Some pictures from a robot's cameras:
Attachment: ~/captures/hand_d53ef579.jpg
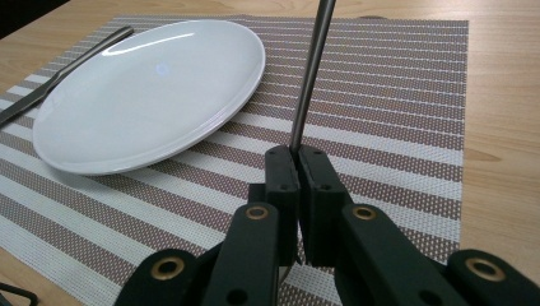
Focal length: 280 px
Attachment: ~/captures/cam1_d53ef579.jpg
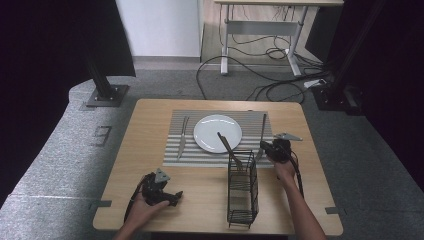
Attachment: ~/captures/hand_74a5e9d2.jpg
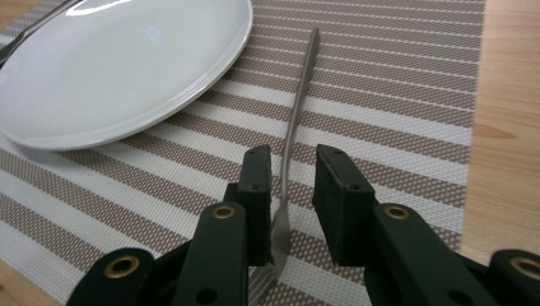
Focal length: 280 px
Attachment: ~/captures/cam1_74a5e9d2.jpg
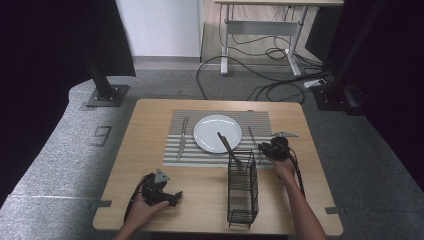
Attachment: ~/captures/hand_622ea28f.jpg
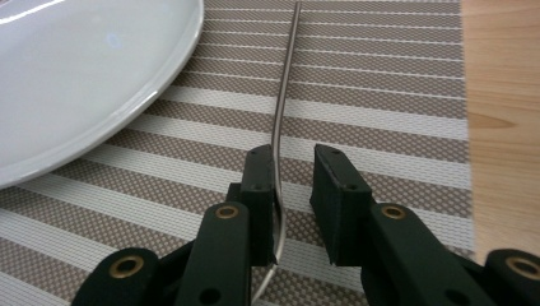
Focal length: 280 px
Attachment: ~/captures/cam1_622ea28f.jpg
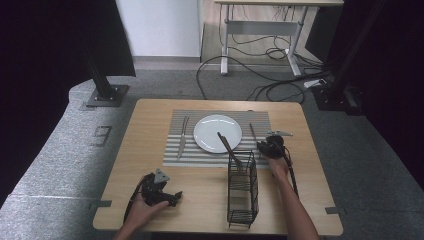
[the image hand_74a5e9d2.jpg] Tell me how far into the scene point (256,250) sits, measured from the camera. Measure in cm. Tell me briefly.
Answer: Point (256,250) appears at a camera distance of 7.6 centimeters.
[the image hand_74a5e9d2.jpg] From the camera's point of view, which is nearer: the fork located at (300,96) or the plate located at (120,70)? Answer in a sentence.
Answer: Of the two, the fork located at (300,96) and the plate located at (120,70), the one nearest the camera is the fork.
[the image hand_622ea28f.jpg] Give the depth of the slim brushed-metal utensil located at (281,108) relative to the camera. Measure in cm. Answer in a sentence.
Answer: The camera sees the slim brushed-metal utensil located at (281,108) at a depth of 13.6 centimeters.
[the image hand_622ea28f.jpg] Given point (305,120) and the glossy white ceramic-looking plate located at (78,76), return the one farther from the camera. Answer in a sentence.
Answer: Checking point (305,120) against the glossy white ceramic-looking plate located at (78,76), the farther from the camera turns out to be the glossy white ceramic-looking plate located at (78,76).
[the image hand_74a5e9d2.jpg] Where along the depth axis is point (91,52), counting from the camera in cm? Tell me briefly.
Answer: From the lens, point (91,52) is about 23.3 centimeters away.
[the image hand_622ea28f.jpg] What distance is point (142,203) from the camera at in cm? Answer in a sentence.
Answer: From where the picture was taken, point (142,203) is about 12.4 centimeters away.
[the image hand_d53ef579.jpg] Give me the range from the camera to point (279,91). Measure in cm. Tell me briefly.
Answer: In camera coordinates, point (279,91) has a depth of 22.2 centimeters.
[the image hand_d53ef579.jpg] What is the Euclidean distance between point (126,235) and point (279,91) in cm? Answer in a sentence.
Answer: The segment joining point (126,235) and point (279,91) has a length of 14.7 centimeters.
